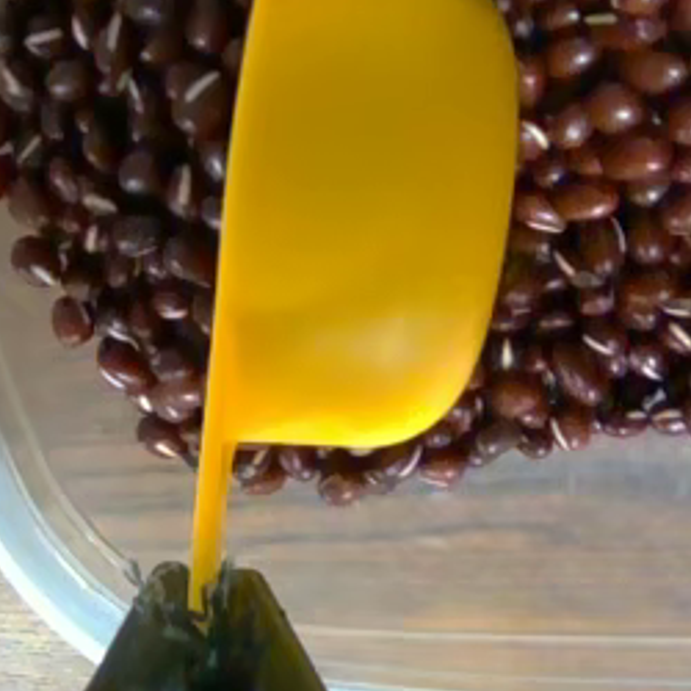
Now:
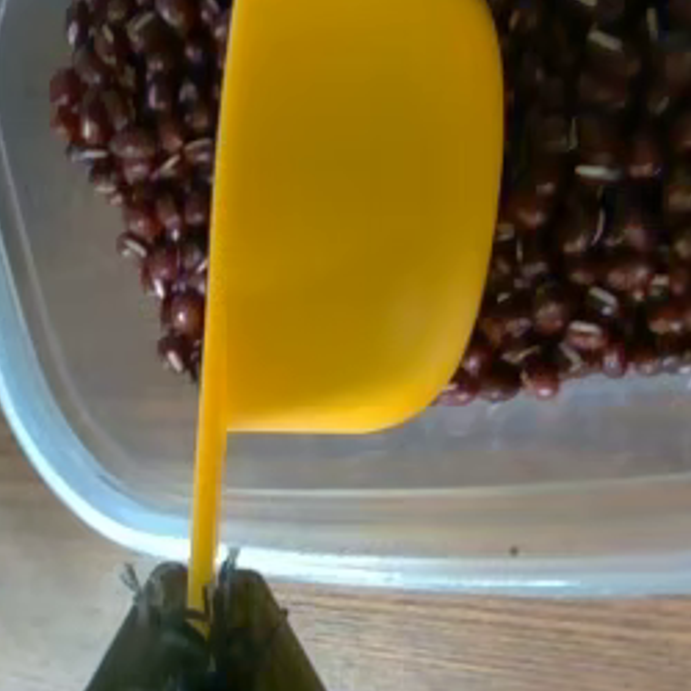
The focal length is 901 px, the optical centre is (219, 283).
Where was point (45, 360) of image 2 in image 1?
[28, 473]
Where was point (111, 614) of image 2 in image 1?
[34, 678]
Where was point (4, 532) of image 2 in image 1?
out of view
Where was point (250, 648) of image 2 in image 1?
on the gripper
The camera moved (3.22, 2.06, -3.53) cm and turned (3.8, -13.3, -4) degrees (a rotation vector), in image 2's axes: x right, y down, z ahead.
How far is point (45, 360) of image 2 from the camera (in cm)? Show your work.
Same point in image 1: (28, 473)
Lens distortion: small
Corrected for the turn = (28, 473) rotated by (-3.8, 13.3, 4) degrees = (224, 525)
Shift in x = 224 - 45 = 179 px
Pixels from centre = 224 - 219 = 5 px
Depth = (focal length · move right - pixels from centre · move ahead) / shift = (901 · 3.22 - 5 · (-3.53)) / 179 = (2901.22 - (-17.65)) / 179 = 2918.87 / 179 = 16.3 cm
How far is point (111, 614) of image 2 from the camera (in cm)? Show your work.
Same point in image 1: (34, 678)
Lens distortion: small
Corrected for the turn = (34, 678) rotated by (-3.8, 13.3, 4) degrees = (214, 734)
Shift in y = 734 - 614 = 120 px
Pixels from centre = 734 - 283 = 451 px
Depth = (focal length · move down - pixels from centre · move ahead) / shift = (901 · 2.06 - 451 · (-3.53)) / 120 = (1856.06 - (-1592.03)) / 120 = 3448.09 / 120 = 28.7 cm
